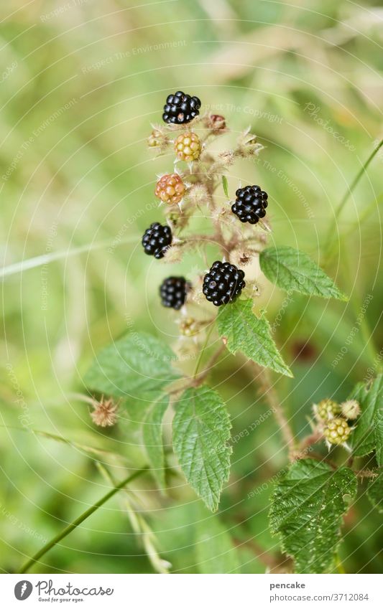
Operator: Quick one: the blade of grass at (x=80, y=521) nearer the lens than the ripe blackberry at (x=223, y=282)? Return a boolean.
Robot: false
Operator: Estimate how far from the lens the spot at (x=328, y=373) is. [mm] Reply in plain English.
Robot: From the look of it, the spot at (x=328, y=373) is 331 mm from the camera.
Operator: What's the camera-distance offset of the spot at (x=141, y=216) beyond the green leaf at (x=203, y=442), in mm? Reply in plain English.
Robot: Relative to the green leaf at (x=203, y=442), the spot at (x=141, y=216) is further back by 125 mm.
